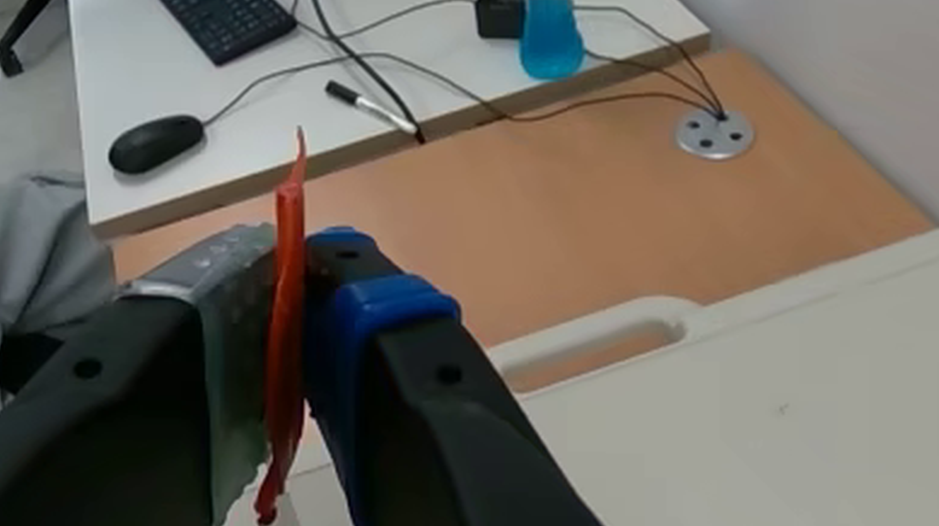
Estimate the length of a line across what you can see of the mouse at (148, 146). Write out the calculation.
Real size ≈ 10.4 cm
Edges: (112, 165), (198, 122)
Apparent size = √((198 - 112)² + (165 - 122)²) = 96 px
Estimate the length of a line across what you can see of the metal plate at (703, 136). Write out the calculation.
Real size ≈ 7.3 cm
Edges: (676, 133), (754, 138)
Apparent size = √((754 - 676)² + (138 - 133)²) = 78 px
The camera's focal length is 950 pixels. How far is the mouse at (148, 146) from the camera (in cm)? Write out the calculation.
Distance from the camera = focal length × real size / apparent size = 950 × 10.4 / 96 = 102.9 cm
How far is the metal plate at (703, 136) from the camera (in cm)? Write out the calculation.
Distance from the camera = focal length × real size / apparent size = 950 × 7.3 / 78 = 88.9 cm
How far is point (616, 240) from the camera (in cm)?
85.5
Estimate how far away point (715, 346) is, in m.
0.488
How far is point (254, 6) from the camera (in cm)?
119.6
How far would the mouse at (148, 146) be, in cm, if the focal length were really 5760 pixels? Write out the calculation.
Distance from the camera = focal length × real size / apparent size = 5760 × 10.4 / 96 = 624.0 cm
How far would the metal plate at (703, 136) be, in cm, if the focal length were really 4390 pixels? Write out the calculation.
Distance from the camera = focal length × real size / apparent size = 4390 × 7.3 / 78 = 410.9 cm
